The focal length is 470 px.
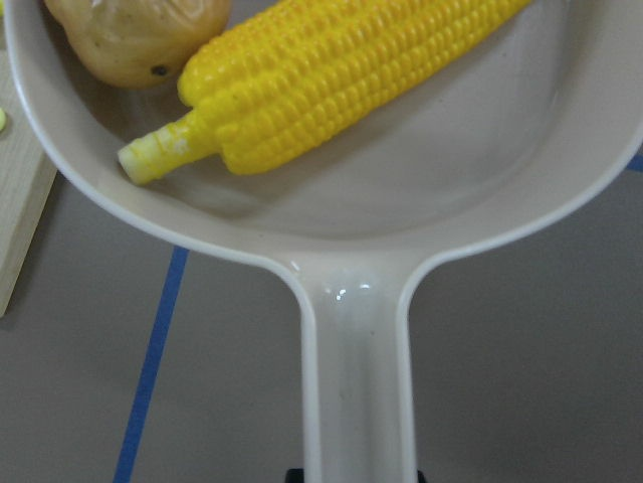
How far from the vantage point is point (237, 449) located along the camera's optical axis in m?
0.271

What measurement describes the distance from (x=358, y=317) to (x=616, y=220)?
21.1cm

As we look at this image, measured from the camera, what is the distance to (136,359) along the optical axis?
287mm

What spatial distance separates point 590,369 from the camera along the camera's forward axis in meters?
0.257

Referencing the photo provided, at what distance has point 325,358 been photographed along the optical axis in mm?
130

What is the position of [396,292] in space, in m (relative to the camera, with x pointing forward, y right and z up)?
(0.134, 0.021, -0.014)

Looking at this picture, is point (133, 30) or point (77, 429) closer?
point (133, 30)

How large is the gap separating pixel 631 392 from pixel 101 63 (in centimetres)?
29.7

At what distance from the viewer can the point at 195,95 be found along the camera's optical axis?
0.490 ft

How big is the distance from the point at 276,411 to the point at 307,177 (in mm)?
152

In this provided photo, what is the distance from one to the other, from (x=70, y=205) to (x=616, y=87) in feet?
1.009

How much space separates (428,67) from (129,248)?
21.7cm

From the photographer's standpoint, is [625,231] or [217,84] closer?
[217,84]

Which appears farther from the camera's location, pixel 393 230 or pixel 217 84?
pixel 393 230

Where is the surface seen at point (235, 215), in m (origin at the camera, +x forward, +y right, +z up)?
(0.174, -0.032, 0.011)

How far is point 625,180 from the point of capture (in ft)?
0.891

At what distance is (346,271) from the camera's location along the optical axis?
14.1 centimetres

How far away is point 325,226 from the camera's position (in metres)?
0.177

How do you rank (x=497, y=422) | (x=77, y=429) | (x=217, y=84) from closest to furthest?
1. (x=217, y=84)
2. (x=497, y=422)
3. (x=77, y=429)

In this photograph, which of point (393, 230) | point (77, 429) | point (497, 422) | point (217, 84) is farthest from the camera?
point (77, 429)

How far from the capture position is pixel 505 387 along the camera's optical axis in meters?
0.260

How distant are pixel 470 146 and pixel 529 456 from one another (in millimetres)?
174

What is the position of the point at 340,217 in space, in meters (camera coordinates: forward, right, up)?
(0.180, 0.007, 0.010)
